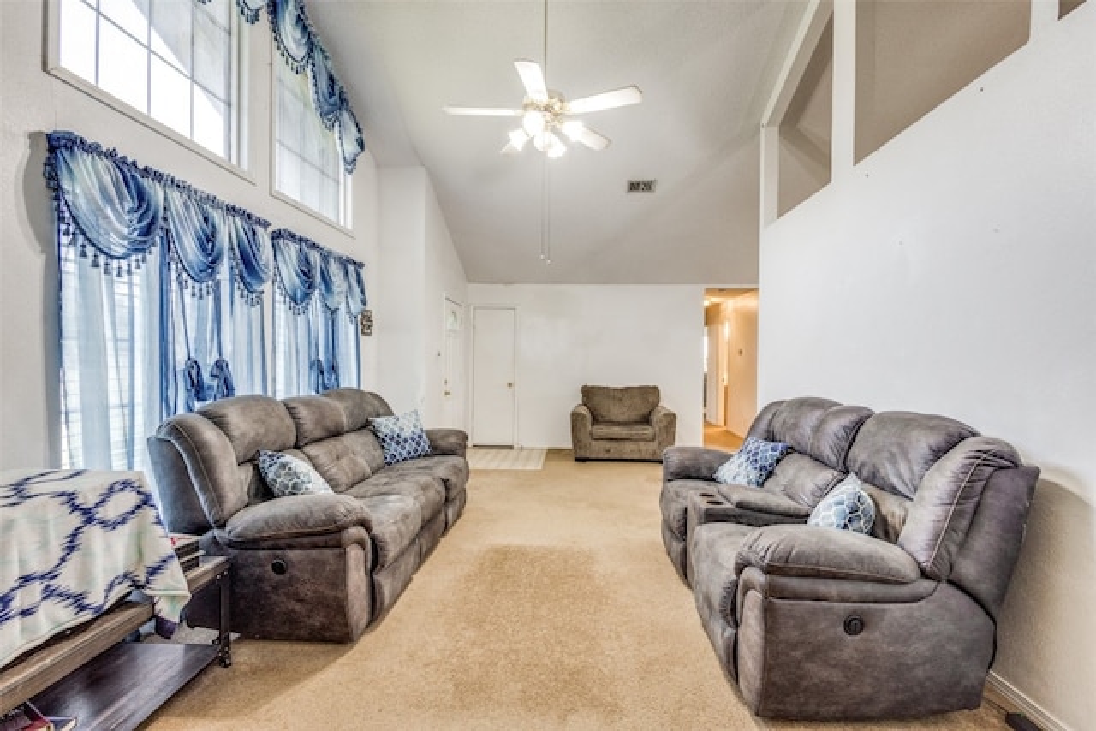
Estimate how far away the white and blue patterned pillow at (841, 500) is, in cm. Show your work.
Edge pixels: (807, 520), (875, 520)
Actual size ≈ 27.2 cm
Size in pixels = 875 − 807 = 68 px
Focal length ≈ 500 px
Distance = focal length × actual size / size in pixels = 500 × 27.2 / 68 = 200.0 cm
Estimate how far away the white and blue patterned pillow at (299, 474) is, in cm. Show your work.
Edge pixels: (258, 452), (333, 492)
Actual size ≈ 42.5 cm
Size in pixels = √((333 − 258)² + (492 − 452)²) = 85 px
Distance = focal length × actual size / size in pixels = 500 × 42.5 / 85 = 250.0 cm
